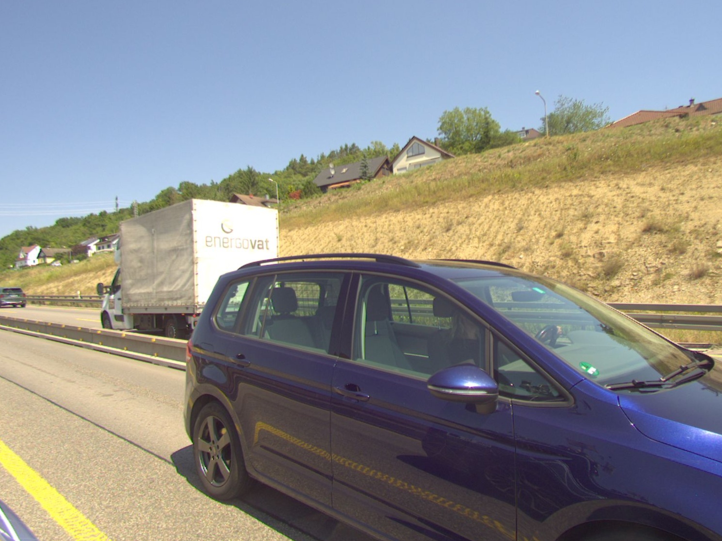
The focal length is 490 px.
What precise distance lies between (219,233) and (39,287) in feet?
232

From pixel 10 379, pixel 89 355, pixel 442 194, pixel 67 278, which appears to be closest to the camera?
pixel 10 379

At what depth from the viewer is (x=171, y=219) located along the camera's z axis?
1171cm

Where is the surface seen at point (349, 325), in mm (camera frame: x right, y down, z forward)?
(-91, 440, 4012)

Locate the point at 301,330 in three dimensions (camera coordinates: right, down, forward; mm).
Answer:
(-581, 574, 4816)

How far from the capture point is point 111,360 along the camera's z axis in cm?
1016

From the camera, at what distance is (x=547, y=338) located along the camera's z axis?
334cm

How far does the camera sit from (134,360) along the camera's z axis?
33.6ft

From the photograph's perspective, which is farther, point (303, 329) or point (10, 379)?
point (10, 379)

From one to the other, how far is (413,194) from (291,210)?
2085 cm

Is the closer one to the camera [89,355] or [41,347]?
[89,355]

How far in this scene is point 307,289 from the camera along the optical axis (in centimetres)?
290

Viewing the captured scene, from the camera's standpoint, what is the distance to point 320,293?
2.84 metres

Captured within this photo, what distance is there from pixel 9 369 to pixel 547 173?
955 inches

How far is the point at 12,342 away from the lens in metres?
14.4

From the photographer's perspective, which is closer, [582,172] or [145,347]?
[145,347]

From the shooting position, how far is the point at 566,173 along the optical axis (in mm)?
24540

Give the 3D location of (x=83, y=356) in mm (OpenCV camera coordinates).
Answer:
(-6049, 1824, 10981)

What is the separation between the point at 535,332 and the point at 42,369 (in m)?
9.54

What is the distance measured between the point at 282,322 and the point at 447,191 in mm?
26613

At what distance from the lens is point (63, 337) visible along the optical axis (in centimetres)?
1348

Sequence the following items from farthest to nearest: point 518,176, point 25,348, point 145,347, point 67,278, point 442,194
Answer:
1. point 67,278
2. point 442,194
3. point 518,176
4. point 25,348
5. point 145,347

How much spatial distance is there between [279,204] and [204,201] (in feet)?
5.84
